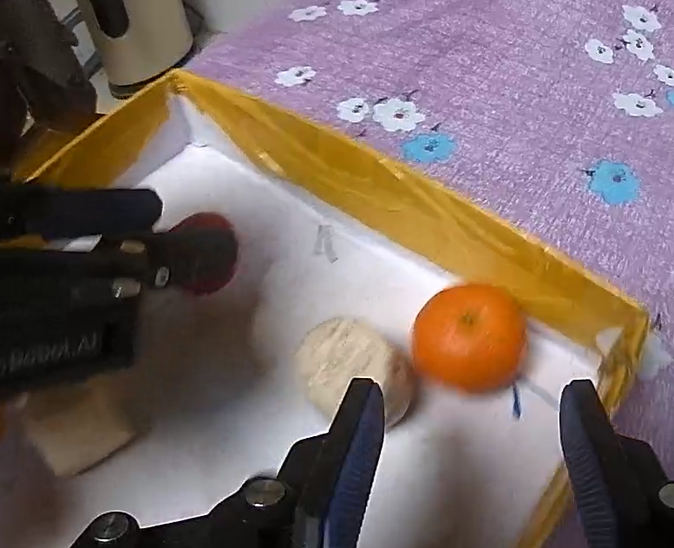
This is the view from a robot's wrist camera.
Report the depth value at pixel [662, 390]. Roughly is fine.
6 inches

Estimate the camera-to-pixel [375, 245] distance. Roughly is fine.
8 inches

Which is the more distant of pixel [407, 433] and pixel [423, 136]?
pixel [423, 136]

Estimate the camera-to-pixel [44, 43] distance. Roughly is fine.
30 inches

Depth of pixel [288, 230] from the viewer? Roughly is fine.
9 inches

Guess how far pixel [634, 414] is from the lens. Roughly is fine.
6 inches

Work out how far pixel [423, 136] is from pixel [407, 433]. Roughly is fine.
6 inches

